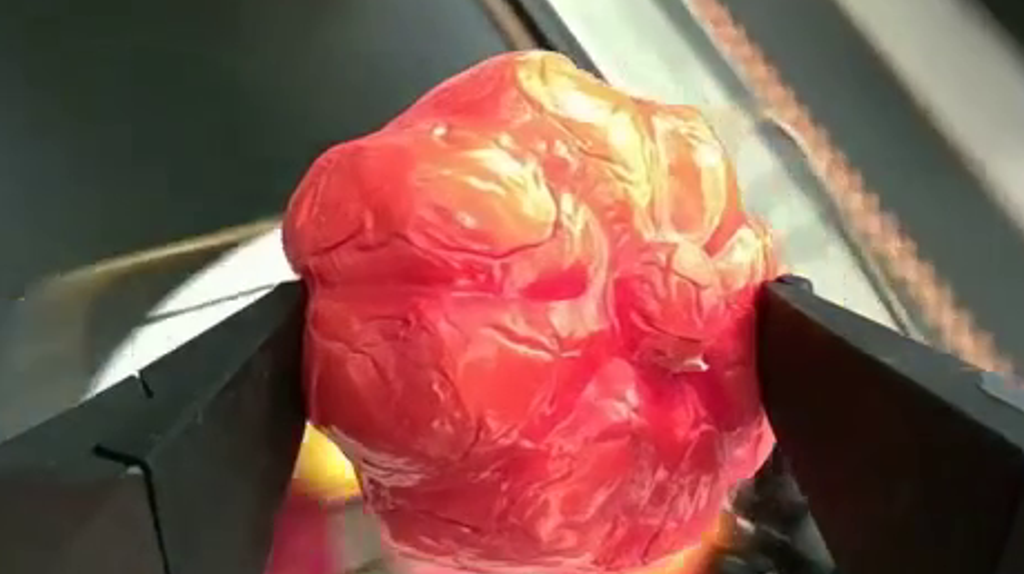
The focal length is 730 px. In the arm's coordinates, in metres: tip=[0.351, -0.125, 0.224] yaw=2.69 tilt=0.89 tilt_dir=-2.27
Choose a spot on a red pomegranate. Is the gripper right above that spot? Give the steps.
Red pomegranate: at (530, 303)
Going straight down, the gripper lands at: (553, 320)
Error right in the image: about -0.009 m
Error up in the image: about -0.003 m
Image right, in the arm's axes = (cos(yaw), sin(yaw)) = (cos(2.69), sin(2.69)) = (-0.900, 0.436)
Image up, in the arm's axes = (-sin(yaw), cos(yaw)) = (-0.436, -0.900)
Move = error right * image right + error up * image up = -0.009 * (-0.900, 0.436) + (-0.003) * (-0.436, -0.900) = (0.009, -0.001) m
New position = tip + move = (0.351, -0.125) + (0.009, -0.001) = (0.360, -0.126) m
Length of the move = sqrt(0.009^2 + (-0.001)^2) = 0.009 m
Lined up (within 0.02 m)? 0.009 < 0.02, so yes
